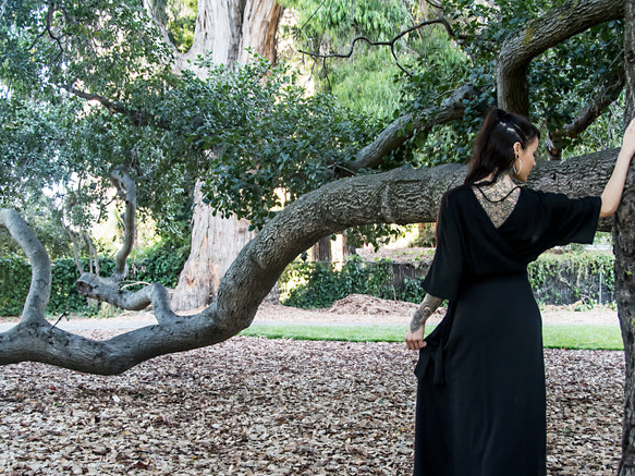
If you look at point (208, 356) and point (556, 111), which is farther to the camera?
point (208, 356)

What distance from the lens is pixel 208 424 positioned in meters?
5.07

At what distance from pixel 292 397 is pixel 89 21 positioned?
12.9 feet

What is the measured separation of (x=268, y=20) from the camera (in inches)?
598

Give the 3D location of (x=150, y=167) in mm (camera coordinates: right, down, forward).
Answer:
(-1647, -696, 7335)

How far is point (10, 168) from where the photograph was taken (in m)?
7.96

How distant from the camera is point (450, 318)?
9.29ft

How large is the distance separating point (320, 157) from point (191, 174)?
7.24ft

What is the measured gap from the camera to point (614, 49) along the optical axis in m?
5.04

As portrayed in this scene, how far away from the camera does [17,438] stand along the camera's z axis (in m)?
4.56

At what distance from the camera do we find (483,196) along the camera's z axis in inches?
106

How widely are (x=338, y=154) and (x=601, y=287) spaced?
1233 cm

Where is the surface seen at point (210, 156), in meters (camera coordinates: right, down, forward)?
(-1.03, -0.79, 7.18)

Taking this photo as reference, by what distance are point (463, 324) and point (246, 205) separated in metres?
3.42

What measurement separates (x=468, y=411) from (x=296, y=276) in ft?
45.1

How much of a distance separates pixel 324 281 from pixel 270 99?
9878 mm

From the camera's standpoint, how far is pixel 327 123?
5949 millimetres

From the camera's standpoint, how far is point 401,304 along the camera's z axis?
15745mm

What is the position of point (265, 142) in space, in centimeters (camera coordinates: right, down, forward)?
(-41, -75, 581)

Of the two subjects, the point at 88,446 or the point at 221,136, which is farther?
the point at 221,136

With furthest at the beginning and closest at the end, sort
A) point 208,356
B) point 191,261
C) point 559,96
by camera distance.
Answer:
point 191,261 → point 208,356 → point 559,96

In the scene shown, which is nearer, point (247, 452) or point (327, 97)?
point (247, 452)

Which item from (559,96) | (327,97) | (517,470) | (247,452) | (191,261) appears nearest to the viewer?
(517,470)
